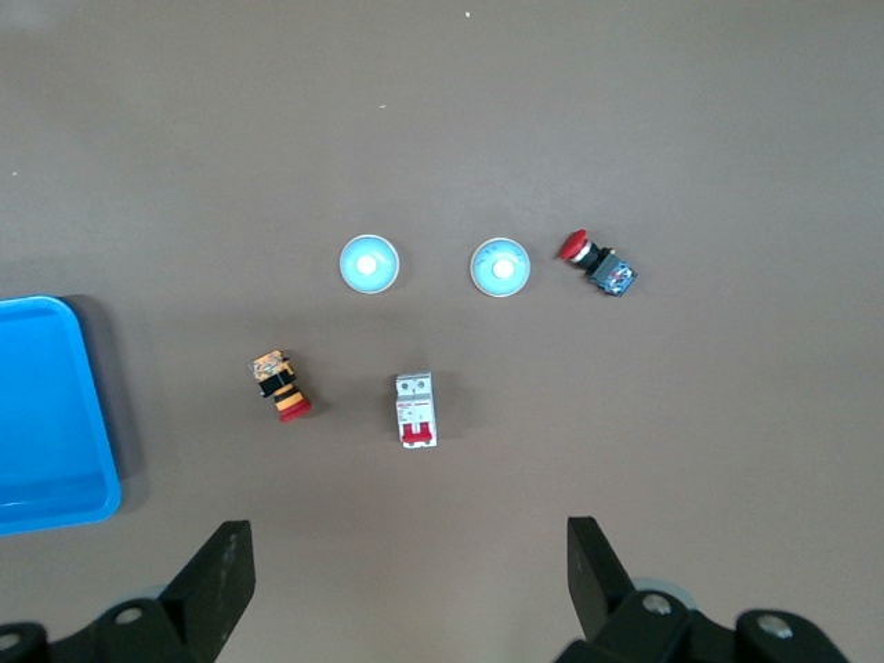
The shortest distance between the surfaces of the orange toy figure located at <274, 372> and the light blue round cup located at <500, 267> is 21.9 centimeters.
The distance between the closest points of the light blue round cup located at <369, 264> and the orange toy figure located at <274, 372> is 10.5 centimeters.
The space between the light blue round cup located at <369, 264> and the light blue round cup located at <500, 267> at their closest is 7.7 centimeters.
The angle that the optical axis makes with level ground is 81 deg.
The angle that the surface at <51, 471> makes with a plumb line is 89 deg.
